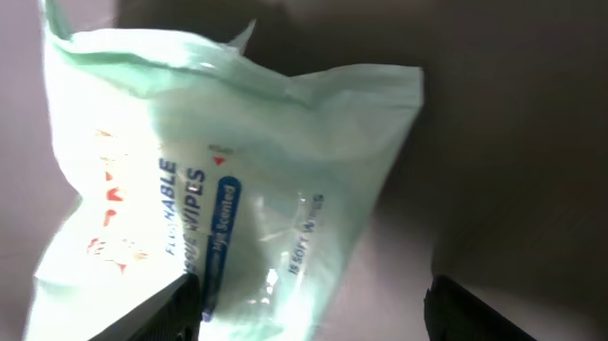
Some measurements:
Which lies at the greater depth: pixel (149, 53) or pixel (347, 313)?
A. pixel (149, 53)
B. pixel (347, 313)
B
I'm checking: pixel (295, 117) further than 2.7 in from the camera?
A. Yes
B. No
A
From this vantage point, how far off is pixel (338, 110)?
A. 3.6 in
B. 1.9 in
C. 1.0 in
A
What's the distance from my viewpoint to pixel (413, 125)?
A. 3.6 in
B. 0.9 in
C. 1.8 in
A
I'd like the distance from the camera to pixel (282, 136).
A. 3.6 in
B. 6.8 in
A
